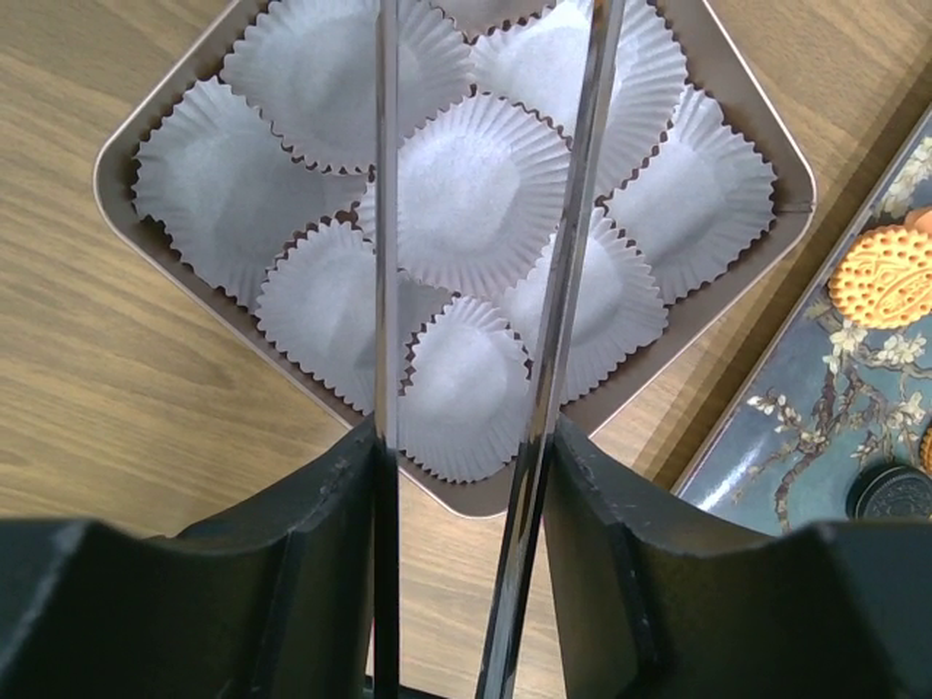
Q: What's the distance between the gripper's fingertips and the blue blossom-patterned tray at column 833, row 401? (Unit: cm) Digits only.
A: 24
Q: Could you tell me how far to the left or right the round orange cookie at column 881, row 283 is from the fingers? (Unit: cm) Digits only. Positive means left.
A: -19
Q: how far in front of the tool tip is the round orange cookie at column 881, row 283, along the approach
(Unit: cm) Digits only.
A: 11
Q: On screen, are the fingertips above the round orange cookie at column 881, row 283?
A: no
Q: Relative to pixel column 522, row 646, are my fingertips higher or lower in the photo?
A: higher
